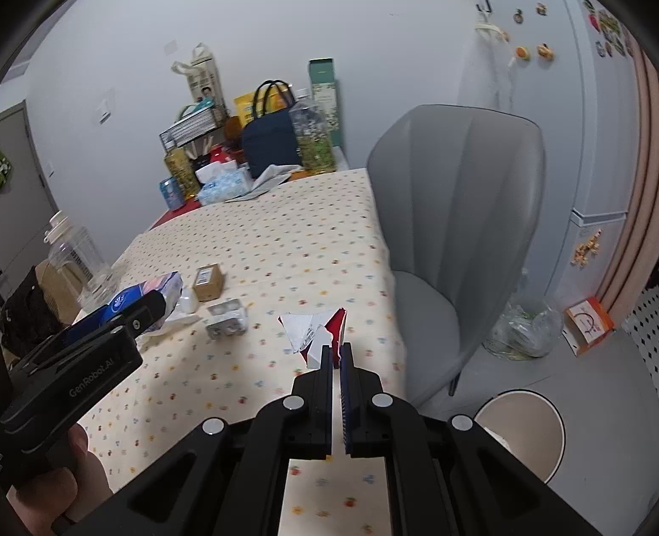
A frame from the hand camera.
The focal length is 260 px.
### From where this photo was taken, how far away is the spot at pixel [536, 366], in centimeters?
74.9 centimeters

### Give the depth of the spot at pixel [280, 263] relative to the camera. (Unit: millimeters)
350 millimeters

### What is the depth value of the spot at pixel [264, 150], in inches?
26.2 inches

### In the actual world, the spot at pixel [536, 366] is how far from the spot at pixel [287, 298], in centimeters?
105.9 centimeters

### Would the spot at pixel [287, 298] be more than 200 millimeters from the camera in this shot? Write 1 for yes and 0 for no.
1

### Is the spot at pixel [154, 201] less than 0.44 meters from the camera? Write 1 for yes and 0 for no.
0

